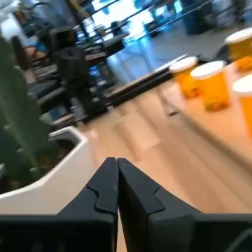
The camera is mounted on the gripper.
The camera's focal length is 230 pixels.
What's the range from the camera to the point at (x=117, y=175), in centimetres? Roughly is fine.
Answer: That's 8 cm.
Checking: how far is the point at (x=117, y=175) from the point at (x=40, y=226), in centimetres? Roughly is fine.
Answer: About 5 cm.
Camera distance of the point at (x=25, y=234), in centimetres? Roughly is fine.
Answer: 3 cm or so.
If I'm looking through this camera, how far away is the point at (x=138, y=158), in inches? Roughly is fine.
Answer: Close to 17 in.
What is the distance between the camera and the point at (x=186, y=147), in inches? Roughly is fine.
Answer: Roughly 16 in.
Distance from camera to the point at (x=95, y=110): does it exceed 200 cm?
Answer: No.
